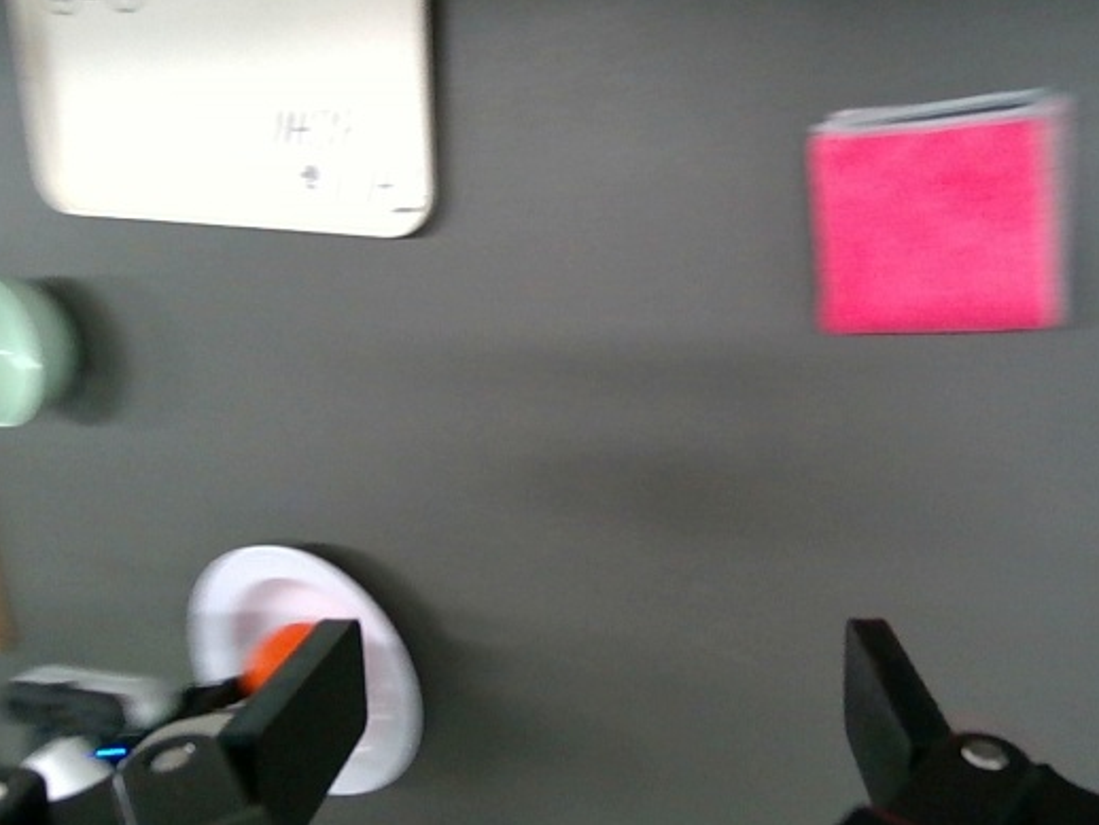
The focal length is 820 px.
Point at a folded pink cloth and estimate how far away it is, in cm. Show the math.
Pixel: (938, 221)
Edges: (937, 104), (946, 331)
Apparent size = √((946 - 937)² + (331 - 104)²) = 227 px
Real size ≈ 12.0 cm
Depth = focal length · real size / apparent size = 820 · 12.0 / 227 = 43.3 cm
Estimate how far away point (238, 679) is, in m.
0.623
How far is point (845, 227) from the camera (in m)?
0.447
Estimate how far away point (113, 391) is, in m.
0.707
